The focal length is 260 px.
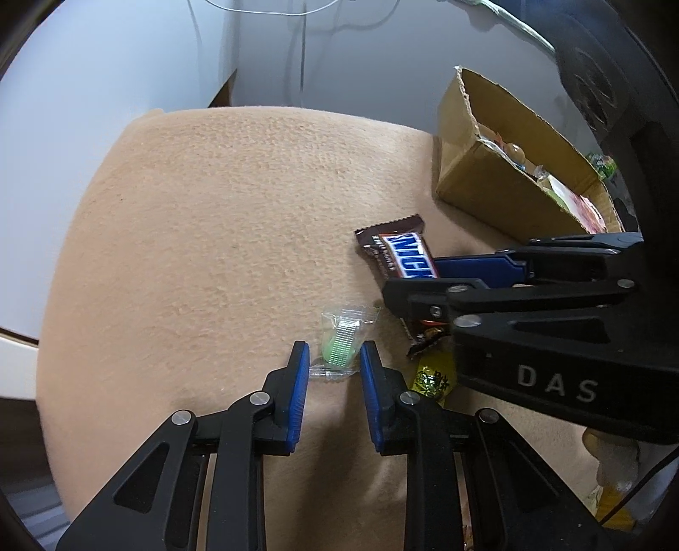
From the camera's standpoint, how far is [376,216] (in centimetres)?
15.8

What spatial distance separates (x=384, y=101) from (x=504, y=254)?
59.9 centimetres

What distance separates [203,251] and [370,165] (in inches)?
4.96

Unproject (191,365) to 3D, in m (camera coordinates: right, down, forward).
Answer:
(-0.070, 0.041, 0.109)

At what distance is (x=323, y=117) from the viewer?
185 mm

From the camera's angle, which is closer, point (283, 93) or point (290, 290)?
point (290, 290)

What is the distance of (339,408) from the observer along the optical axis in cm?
11.6

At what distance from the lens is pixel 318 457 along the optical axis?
0.344ft

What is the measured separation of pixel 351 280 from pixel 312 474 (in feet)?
0.34

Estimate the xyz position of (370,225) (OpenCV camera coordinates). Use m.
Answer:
(0.022, -0.034, 0.155)

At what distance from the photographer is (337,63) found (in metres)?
0.43

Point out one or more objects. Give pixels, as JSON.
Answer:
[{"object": "clear-wrapped green candy", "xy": [342, 343]}]

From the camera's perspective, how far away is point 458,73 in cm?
15.8

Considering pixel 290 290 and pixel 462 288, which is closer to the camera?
pixel 462 288

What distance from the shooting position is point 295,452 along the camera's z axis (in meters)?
0.10

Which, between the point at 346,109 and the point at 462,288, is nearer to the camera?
the point at 462,288

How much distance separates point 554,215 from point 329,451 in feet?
0.66

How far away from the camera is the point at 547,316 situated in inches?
1.83
